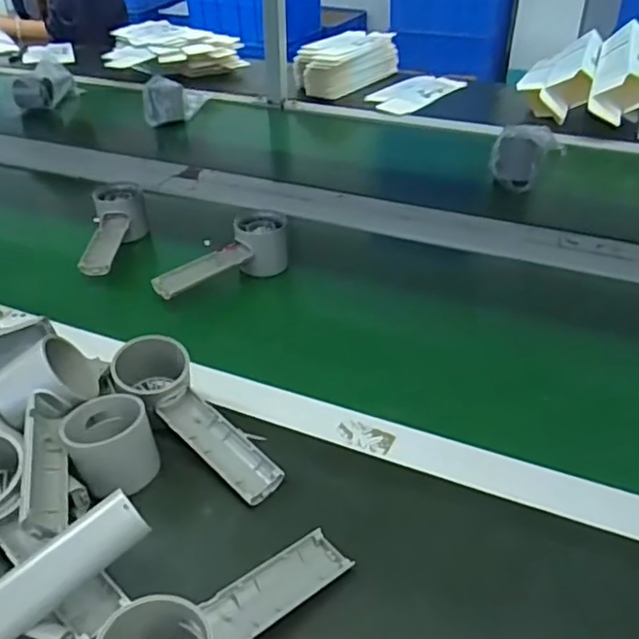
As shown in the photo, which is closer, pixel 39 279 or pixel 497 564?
pixel 497 564

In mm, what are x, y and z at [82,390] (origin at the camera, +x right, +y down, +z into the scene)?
(-180, 54, 469)

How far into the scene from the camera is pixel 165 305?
0.73 meters

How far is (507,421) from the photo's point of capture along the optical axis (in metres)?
1.06

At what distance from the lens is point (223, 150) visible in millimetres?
1234

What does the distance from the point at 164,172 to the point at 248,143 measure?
362 mm

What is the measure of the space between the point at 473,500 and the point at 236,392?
203 millimetres

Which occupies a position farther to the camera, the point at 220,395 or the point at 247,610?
the point at 220,395

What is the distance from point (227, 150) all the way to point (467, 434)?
71.6 centimetres

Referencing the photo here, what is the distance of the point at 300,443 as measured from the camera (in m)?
0.47

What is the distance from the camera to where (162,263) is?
77.9 centimetres

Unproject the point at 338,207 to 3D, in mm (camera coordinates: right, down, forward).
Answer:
(26, -147, 829)

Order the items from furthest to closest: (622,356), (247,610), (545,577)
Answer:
1. (622,356)
2. (545,577)
3. (247,610)

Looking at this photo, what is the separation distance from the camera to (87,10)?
1.80 m

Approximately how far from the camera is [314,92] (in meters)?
1.19

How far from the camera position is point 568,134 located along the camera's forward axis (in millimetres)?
1093

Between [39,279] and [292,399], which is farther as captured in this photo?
[39,279]

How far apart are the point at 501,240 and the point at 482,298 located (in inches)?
10.52

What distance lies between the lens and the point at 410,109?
3.844ft

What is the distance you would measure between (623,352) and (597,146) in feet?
1.40

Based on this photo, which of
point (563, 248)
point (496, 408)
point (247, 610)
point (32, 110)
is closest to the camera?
point (247, 610)

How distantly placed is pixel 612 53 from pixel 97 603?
1.12 m

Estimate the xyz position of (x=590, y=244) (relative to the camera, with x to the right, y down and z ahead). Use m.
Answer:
(0.322, -0.088, 0.740)
